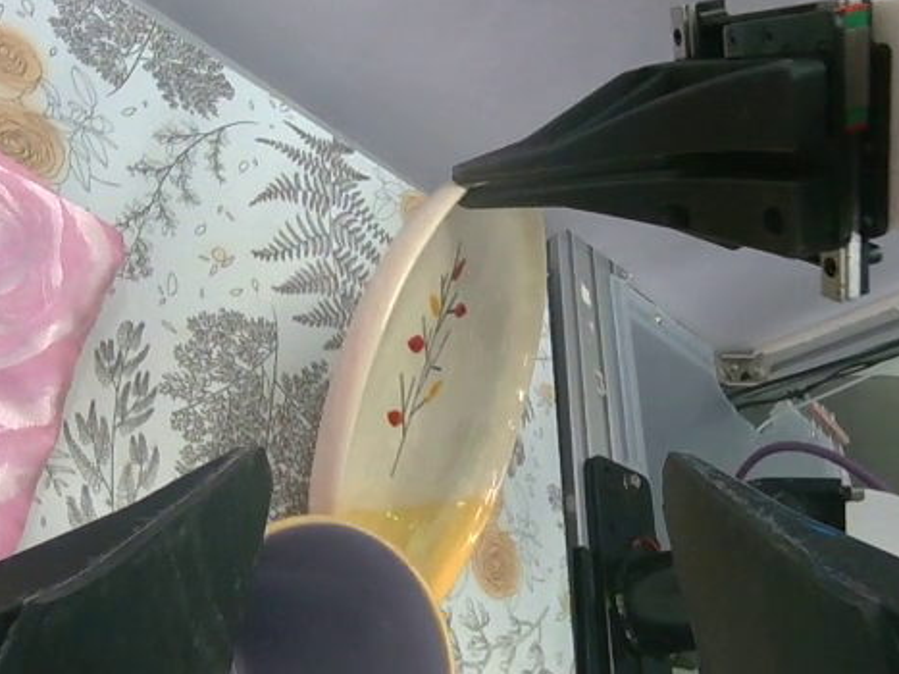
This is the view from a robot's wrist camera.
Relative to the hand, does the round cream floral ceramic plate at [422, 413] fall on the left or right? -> Left.
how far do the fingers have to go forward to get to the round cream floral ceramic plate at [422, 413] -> 0.096 metres.
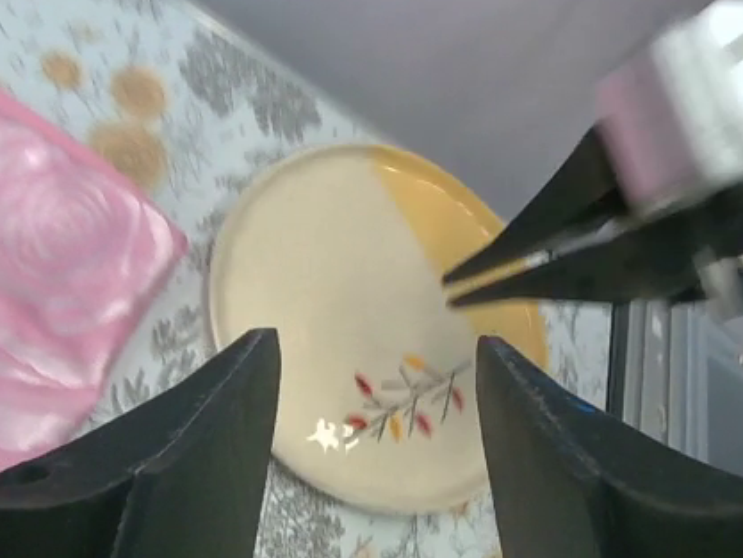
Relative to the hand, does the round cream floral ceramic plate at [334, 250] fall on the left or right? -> Left.
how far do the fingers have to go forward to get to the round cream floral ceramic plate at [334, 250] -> 0.179 metres.
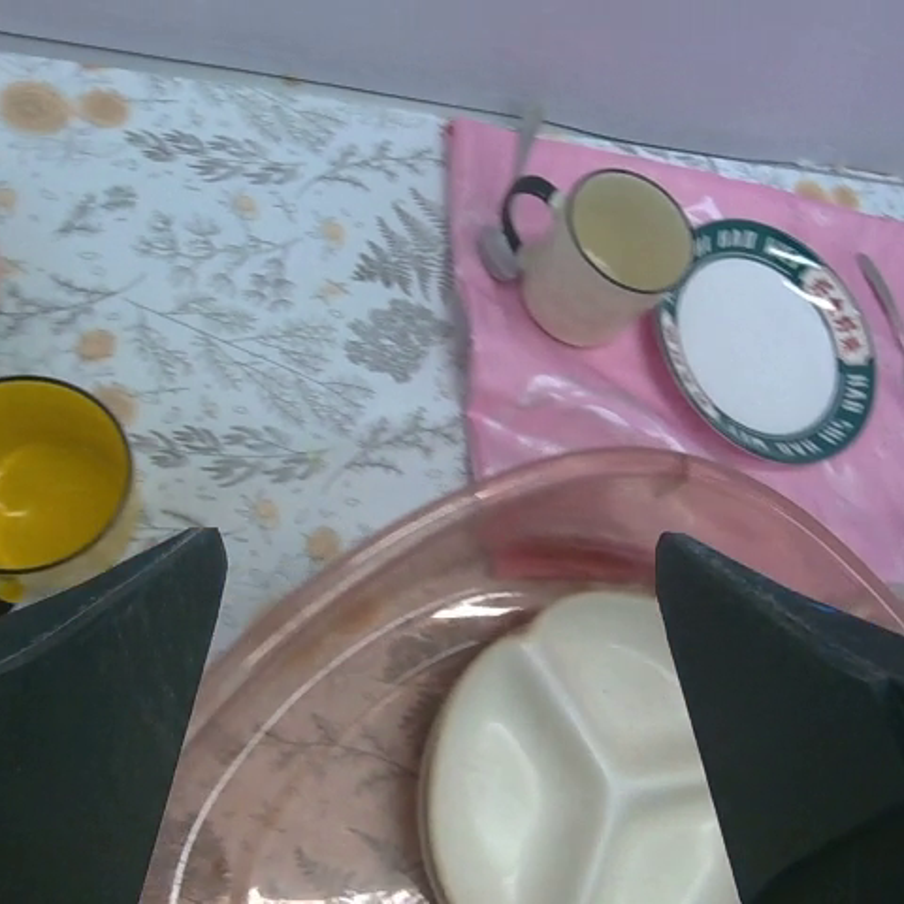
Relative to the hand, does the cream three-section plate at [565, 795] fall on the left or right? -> Right.
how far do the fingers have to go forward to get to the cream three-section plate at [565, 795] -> 0.033 metres.
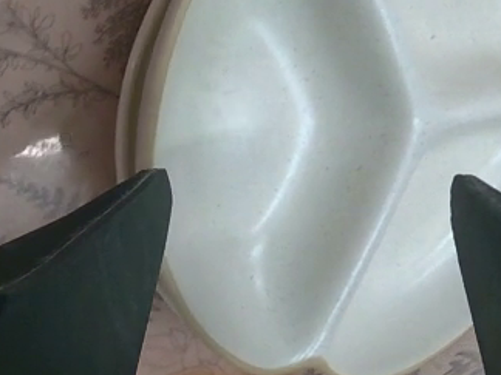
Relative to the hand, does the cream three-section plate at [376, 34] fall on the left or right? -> Right.
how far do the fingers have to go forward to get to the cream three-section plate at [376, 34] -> 0.070 metres.
